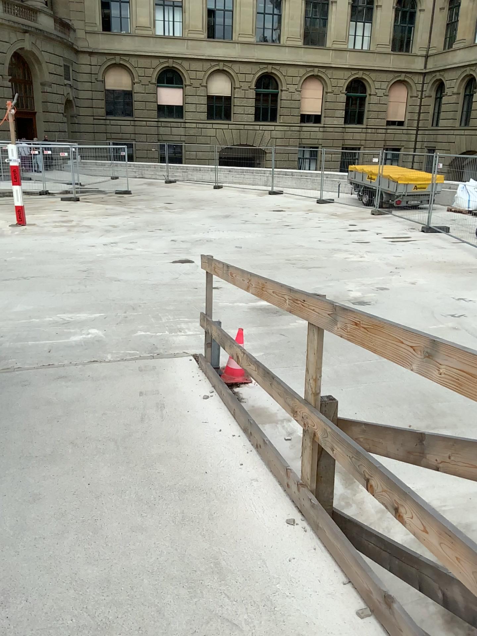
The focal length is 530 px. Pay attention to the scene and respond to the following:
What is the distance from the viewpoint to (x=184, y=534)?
2416 millimetres

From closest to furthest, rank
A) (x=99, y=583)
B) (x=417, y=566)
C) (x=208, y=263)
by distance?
1. (x=417, y=566)
2. (x=99, y=583)
3. (x=208, y=263)

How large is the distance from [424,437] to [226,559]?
3.29 ft

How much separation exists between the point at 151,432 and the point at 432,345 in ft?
7.79

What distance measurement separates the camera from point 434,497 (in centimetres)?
347

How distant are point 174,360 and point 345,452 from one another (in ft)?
10.2

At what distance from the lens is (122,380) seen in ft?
14.7

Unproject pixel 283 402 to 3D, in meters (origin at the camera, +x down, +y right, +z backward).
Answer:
(0.42, 0.21, -2.60)

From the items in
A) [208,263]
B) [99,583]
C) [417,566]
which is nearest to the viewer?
[417,566]

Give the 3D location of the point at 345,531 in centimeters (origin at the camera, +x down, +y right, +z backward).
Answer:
(92, 45, -226)

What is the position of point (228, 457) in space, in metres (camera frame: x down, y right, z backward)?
(0.84, -0.07, -3.16)

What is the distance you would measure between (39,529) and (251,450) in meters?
1.27

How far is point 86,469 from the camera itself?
3016mm

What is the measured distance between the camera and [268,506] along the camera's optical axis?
263 centimetres

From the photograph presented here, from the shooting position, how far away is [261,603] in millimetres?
1992

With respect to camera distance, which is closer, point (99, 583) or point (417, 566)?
point (417, 566)

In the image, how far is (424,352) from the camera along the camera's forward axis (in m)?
1.54

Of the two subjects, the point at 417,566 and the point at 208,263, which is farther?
the point at 208,263

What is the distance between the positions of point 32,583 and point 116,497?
0.66m

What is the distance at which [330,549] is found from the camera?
86.1 inches

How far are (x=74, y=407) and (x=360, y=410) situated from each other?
231 centimetres

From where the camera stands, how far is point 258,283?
9.92 feet
